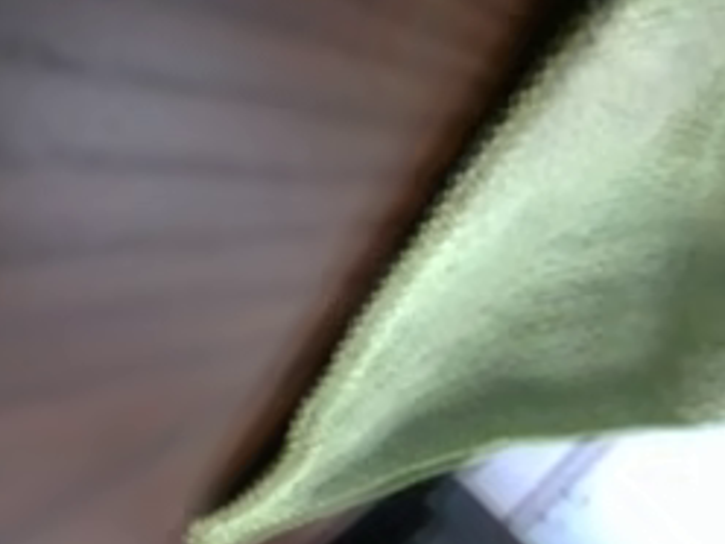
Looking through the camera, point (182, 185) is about 80 millimetres away.
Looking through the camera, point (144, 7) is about 60 millimetres away.
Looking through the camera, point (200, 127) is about 75 millimetres away.
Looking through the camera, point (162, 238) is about 84 millimetres away.
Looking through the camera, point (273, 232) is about 103 millimetres away.
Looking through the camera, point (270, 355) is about 135 millimetres away.
